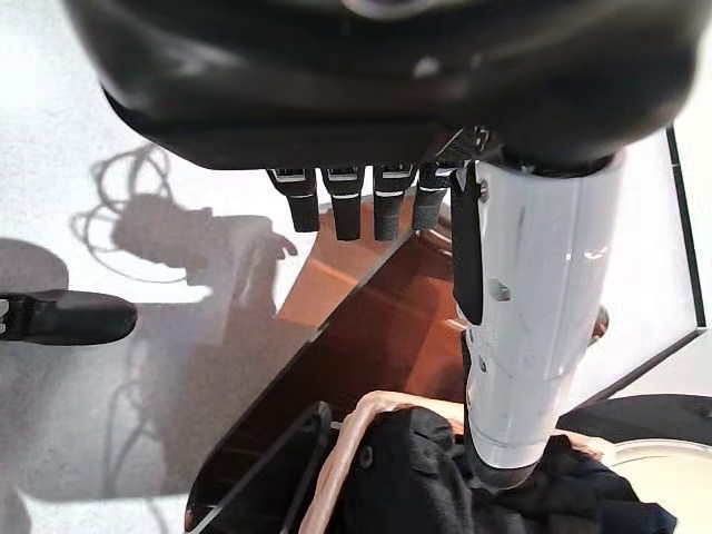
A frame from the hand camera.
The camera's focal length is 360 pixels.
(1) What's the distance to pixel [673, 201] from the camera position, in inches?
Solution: That's 45.1 inches.
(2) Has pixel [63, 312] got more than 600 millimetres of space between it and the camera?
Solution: No.
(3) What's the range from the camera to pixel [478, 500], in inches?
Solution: The depth is 7.0 inches.
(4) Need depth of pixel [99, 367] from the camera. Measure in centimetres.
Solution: 43.5 centimetres or so.
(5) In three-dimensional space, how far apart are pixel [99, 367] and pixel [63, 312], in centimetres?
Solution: About 8.3 centimetres apart.
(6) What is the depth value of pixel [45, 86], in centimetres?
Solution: 42.0 centimetres, roughly.
